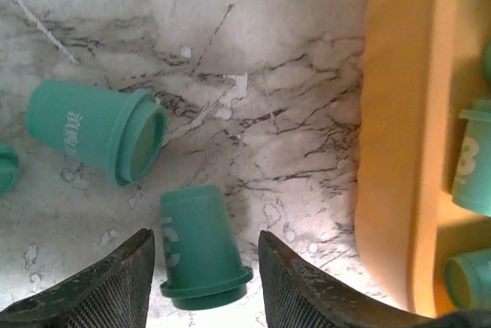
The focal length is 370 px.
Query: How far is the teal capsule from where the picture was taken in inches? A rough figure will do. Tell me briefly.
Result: The depth at the teal capsule is 5 inches.
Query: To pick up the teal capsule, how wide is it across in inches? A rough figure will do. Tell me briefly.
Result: In reality, the teal capsule is 1 inch wide.
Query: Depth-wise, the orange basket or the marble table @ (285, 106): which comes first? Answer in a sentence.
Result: Of the orange basket and the marble table, the shallower in depth is the orange basket.
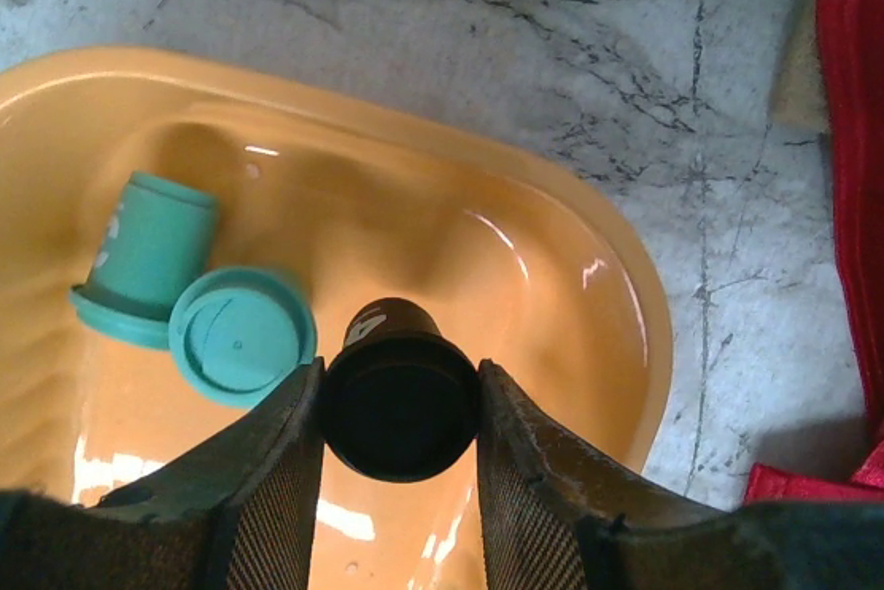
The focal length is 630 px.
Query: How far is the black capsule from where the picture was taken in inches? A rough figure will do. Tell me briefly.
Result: The depth at the black capsule is 5 inches.
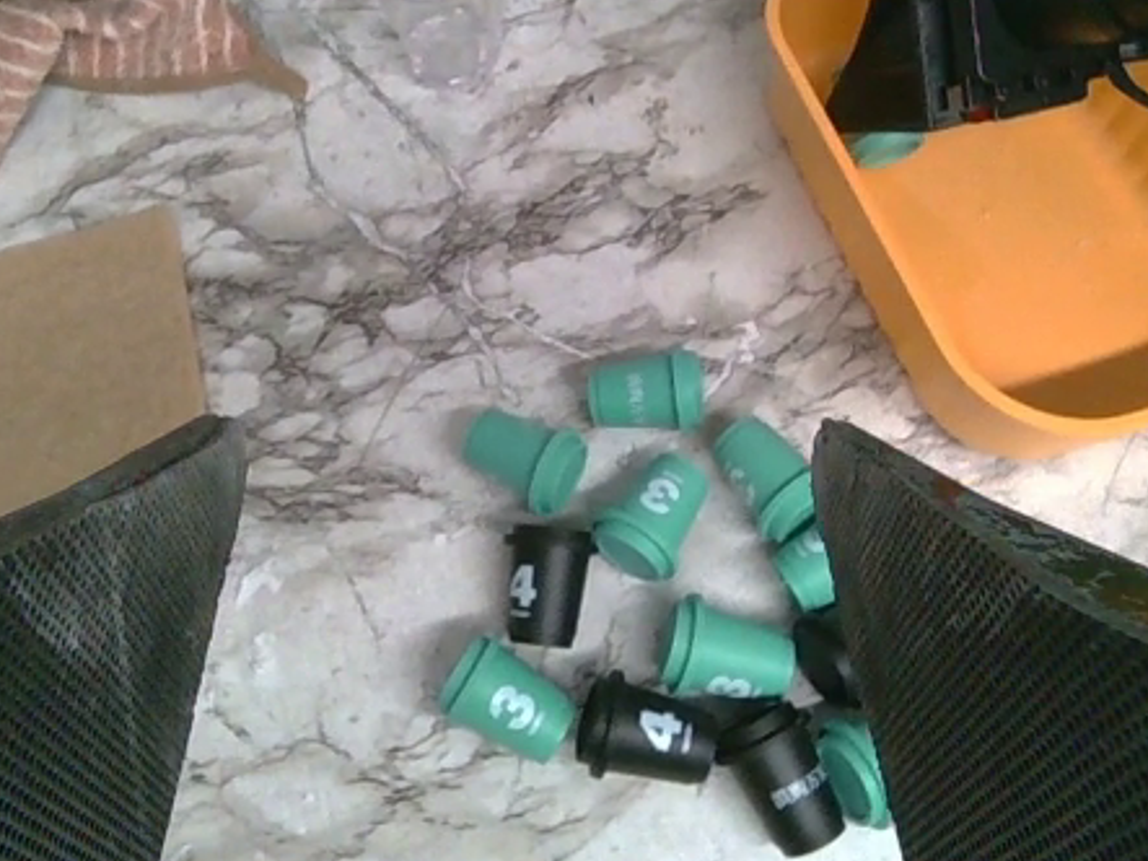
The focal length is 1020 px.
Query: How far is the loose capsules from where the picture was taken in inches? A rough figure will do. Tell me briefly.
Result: The depth at the loose capsules is 15 inches.
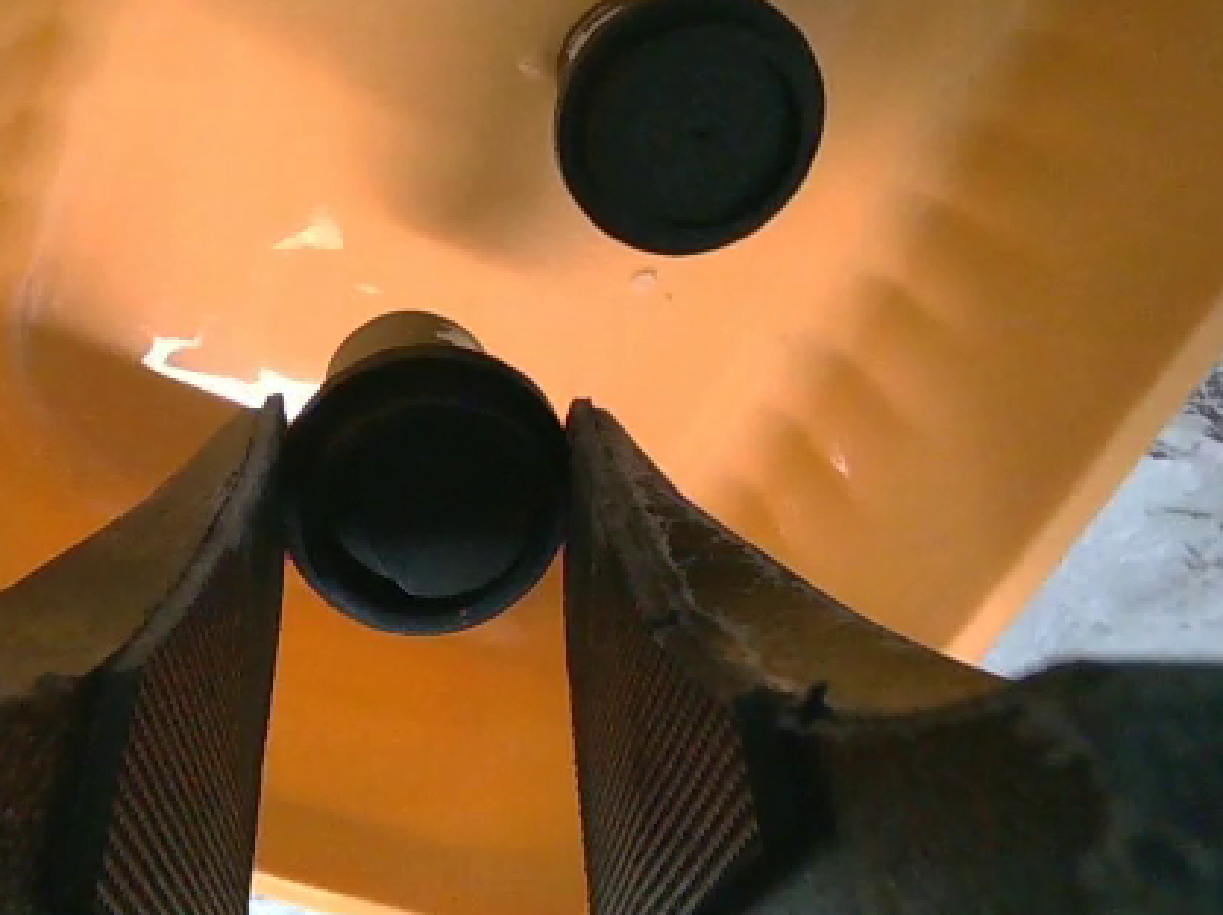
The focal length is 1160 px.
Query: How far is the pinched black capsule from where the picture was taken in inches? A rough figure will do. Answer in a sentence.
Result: The depth at the pinched black capsule is 5 inches.
